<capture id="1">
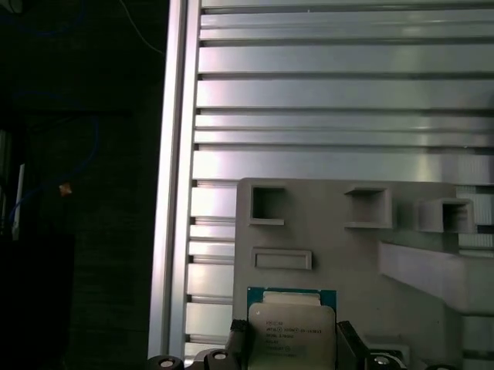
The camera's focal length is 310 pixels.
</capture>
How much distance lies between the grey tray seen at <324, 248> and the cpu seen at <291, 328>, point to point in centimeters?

About 17.9 centimetres

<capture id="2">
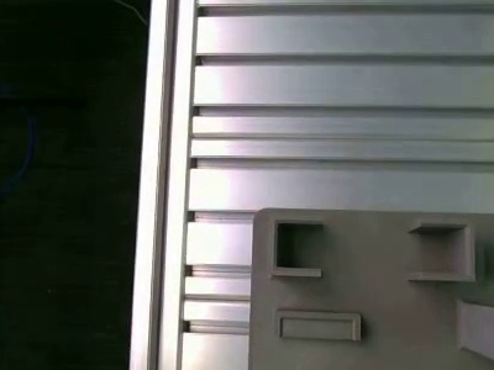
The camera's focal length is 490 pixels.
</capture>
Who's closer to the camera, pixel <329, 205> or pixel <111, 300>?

Pixel <329, 205>

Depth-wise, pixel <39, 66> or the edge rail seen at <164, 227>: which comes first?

The edge rail seen at <164, 227>

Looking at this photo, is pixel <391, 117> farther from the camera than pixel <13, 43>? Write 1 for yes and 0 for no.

0

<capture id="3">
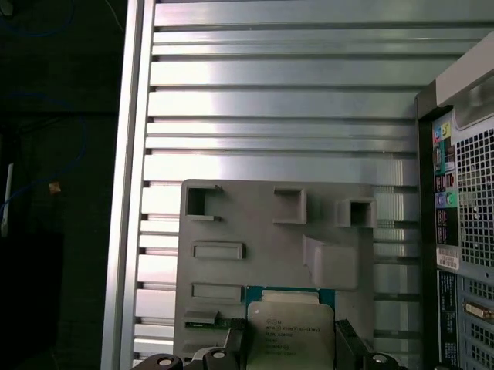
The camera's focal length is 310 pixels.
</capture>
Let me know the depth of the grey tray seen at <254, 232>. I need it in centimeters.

About 34.2 centimetres

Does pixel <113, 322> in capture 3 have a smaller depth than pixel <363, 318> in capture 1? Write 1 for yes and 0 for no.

0

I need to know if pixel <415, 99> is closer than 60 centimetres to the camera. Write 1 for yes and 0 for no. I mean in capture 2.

1

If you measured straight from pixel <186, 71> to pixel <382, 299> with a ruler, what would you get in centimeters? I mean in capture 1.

About 31.1 centimetres

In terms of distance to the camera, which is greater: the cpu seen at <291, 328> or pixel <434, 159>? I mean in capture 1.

Pixel <434, 159>

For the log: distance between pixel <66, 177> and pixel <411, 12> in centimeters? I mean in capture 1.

About 124.4 centimetres

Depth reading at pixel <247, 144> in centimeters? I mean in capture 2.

About 36.3 centimetres

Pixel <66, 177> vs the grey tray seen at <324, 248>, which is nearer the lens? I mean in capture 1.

The grey tray seen at <324, 248>

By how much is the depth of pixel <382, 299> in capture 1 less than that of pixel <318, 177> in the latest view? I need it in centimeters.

5.8 centimetres

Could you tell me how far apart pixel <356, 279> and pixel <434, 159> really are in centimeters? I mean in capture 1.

About 14.6 centimetres

